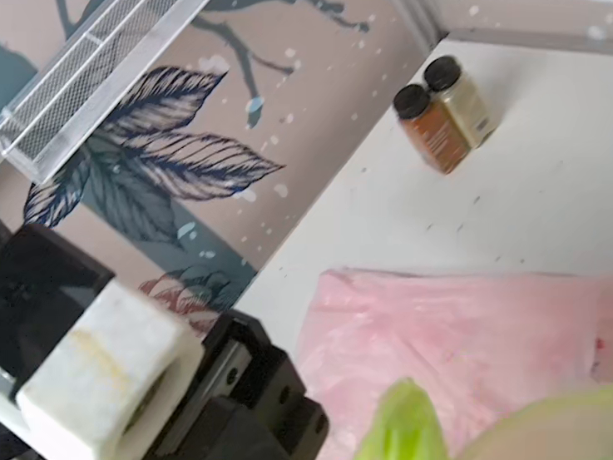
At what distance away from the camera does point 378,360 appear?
60.5 centimetres

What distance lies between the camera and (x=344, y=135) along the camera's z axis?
35.30 inches

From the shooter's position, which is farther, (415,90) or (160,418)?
(415,90)

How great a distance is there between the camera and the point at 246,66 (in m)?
0.773

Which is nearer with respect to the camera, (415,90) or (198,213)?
(415,90)

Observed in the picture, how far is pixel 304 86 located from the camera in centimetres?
83.1

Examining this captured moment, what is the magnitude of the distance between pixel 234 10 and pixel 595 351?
561 mm

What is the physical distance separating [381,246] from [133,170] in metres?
0.337

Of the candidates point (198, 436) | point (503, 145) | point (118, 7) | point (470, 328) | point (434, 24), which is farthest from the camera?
point (434, 24)

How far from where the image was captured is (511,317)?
0.539 metres

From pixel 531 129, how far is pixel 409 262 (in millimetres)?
202

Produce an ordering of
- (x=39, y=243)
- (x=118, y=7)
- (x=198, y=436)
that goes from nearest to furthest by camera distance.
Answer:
(x=39, y=243), (x=198, y=436), (x=118, y=7)

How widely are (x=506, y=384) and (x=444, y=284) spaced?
4.56 inches

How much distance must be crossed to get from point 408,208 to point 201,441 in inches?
22.16

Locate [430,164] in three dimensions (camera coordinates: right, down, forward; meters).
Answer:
(0.157, -0.080, 0.721)

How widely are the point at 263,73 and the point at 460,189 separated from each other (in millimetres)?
315

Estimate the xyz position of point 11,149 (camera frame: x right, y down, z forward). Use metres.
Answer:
(-0.320, -0.082, 0.588)

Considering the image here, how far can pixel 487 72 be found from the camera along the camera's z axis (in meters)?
0.757

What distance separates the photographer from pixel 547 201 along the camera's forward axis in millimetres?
595

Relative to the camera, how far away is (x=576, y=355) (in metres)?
0.493

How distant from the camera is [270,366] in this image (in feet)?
0.679

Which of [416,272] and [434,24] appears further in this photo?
[434,24]

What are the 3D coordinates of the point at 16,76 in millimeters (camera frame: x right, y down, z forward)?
(-337, -166, 627)
